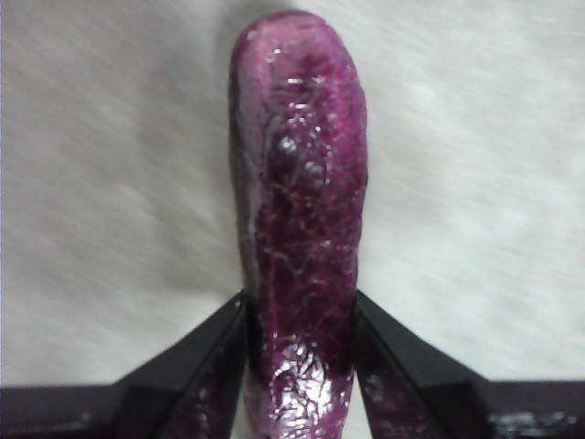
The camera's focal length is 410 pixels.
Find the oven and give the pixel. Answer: I can't find the oven in this picture.
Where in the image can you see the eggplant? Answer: (297, 202)
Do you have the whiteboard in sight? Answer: No
